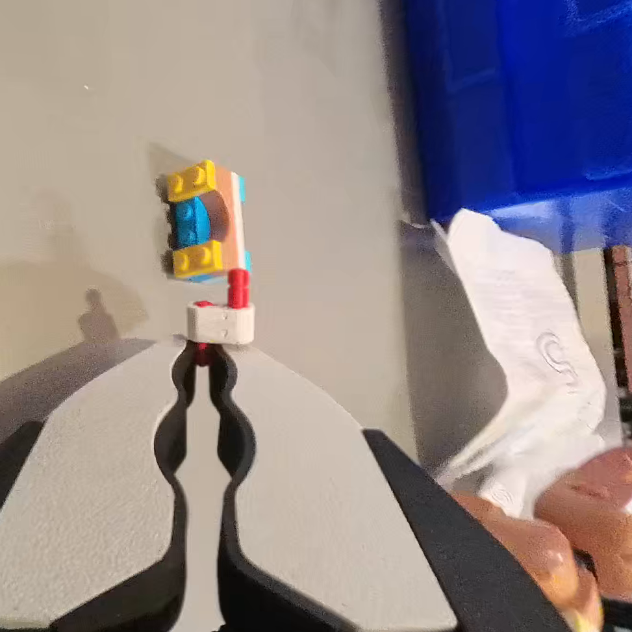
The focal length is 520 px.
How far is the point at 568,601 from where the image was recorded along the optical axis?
0.707 ft

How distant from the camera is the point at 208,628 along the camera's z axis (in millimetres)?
153

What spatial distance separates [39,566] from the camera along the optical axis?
2.36 inches

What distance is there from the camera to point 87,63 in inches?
5.94

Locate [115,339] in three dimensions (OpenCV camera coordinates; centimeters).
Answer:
(-5.9, 0.7, 14.3)

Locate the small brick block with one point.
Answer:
(204, 219)

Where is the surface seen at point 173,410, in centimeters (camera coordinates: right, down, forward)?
(-2.8, 1.9, 9.5)

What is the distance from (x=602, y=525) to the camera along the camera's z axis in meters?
0.23

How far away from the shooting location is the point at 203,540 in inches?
6.16

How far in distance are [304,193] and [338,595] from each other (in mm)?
187

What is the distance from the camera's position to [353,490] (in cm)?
8.4

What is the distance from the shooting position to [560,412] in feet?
1.10

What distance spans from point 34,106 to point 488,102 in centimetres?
22.2
